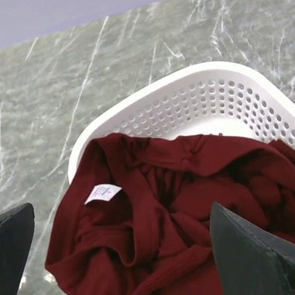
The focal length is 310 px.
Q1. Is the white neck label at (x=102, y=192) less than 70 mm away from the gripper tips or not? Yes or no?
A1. no

